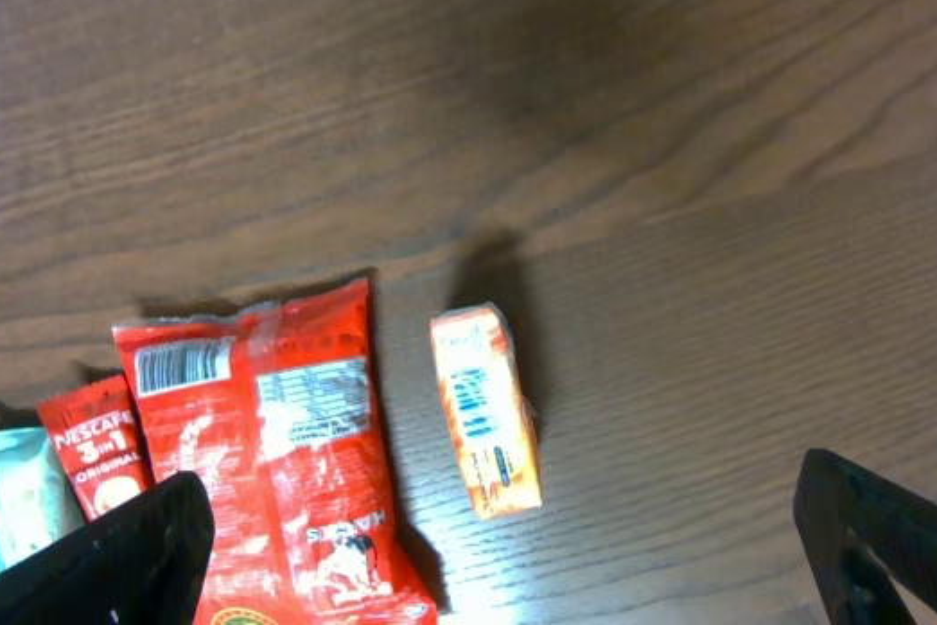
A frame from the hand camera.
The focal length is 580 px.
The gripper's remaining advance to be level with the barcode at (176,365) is 13 centimetres.
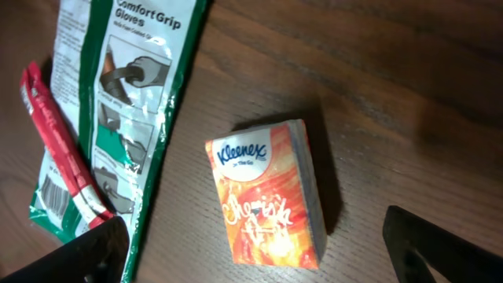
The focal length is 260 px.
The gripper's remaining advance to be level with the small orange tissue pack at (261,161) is 4 centimetres.
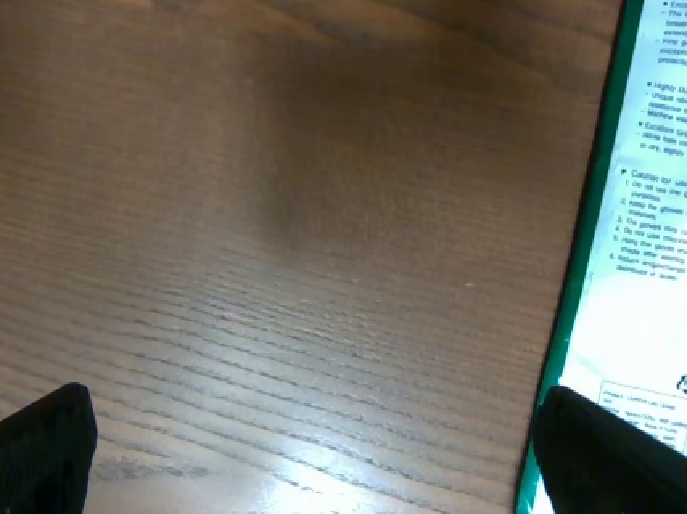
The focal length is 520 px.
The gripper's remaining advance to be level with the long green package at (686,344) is 8 centimetres.
